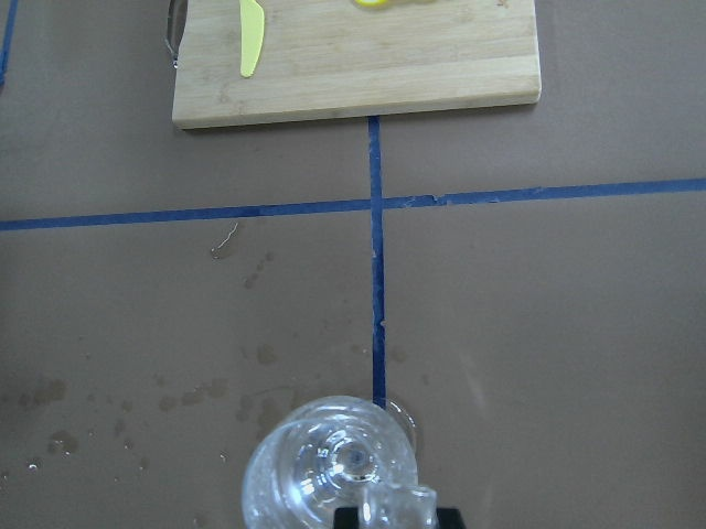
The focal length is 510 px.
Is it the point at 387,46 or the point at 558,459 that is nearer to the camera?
the point at 558,459

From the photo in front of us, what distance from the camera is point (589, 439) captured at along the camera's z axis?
0.372m

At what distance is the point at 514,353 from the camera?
0.394 m

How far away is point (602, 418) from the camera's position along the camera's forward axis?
0.374 metres

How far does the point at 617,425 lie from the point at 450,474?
12.6cm

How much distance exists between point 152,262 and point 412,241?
0.769ft

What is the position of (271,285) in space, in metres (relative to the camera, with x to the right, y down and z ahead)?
(-0.071, 0.020, 0.439)

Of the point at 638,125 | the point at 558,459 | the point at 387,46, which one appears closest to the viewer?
the point at 558,459

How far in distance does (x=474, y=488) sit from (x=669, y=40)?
0.401 metres

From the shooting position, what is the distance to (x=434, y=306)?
0.413 m

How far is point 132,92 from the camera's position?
20.03 inches

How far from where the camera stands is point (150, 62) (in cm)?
51.3

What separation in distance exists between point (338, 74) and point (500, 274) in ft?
0.742

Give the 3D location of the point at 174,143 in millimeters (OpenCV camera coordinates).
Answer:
(-171, -114, 487)

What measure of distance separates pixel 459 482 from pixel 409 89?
321 mm

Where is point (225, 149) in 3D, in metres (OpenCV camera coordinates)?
(-0.120, -0.106, 0.477)

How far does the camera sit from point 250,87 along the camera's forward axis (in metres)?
0.467

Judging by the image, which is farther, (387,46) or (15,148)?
(15,148)

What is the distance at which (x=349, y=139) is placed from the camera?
0.458 m

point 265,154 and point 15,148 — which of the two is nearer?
point 265,154

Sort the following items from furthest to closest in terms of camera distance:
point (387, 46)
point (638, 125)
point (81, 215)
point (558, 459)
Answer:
1. point (81, 215)
2. point (387, 46)
3. point (638, 125)
4. point (558, 459)

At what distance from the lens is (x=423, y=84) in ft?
1.443

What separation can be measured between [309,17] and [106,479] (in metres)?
0.445
